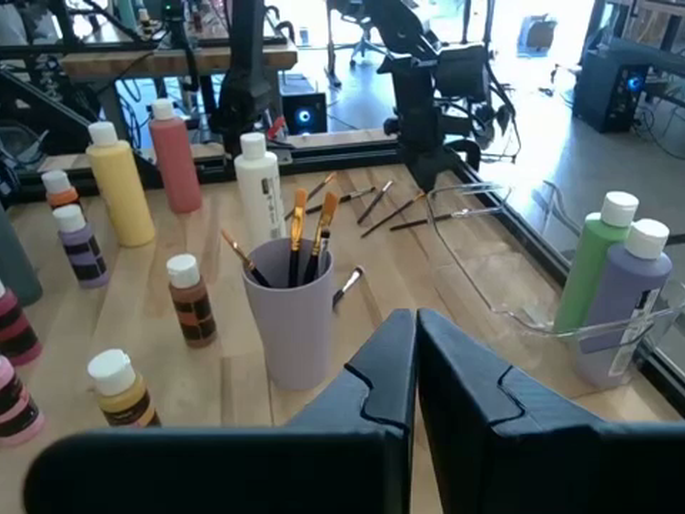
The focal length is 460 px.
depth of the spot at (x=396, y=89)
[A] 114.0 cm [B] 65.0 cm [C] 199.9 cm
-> [B] 65.0 cm
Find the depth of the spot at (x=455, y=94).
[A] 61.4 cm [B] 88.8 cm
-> [A] 61.4 cm
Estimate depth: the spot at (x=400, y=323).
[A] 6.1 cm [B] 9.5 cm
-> [B] 9.5 cm
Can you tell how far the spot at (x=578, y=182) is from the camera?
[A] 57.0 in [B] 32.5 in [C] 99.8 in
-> [C] 99.8 in
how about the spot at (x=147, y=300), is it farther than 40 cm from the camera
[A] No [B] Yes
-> [B] Yes
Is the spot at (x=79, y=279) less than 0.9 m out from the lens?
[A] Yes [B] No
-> [A] Yes
